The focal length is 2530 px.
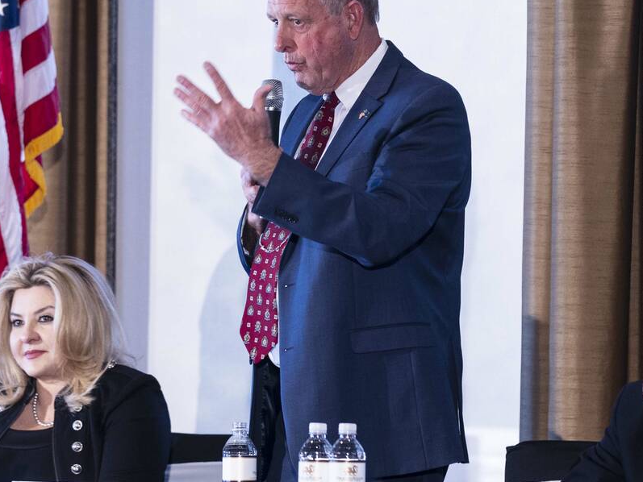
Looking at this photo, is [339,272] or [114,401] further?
[114,401]

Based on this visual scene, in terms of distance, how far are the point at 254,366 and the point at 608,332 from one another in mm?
2352

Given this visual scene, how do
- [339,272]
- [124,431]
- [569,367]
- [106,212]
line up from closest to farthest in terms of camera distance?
[339,272]
[124,431]
[569,367]
[106,212]

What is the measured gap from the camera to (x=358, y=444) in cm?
465

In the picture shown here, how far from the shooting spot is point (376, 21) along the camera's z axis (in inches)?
228

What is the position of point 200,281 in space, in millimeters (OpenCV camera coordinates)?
(-463, 156, 9698)

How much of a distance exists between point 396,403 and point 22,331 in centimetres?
207

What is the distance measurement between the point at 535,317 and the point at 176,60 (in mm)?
2380

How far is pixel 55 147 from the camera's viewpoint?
9.62 meters

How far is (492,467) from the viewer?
342 inches

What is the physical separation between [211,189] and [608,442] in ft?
12.7

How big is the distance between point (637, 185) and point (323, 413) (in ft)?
10.2

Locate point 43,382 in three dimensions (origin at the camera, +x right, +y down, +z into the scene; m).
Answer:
(-0.76, 0.39, 6.94)

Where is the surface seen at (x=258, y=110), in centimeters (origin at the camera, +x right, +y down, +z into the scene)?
(-13, -26, 506)

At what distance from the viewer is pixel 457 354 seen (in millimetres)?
5463

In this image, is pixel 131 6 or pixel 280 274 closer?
pixel 280 274

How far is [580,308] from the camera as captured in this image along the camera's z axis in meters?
7.84

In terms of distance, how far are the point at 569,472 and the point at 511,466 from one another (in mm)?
716

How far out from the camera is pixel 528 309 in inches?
319

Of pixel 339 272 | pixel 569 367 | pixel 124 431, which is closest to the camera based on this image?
pixel 339 272

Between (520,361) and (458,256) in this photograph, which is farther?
(520,361)

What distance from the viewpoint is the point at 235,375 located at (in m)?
9.54

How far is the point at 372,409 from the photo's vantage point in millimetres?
5197
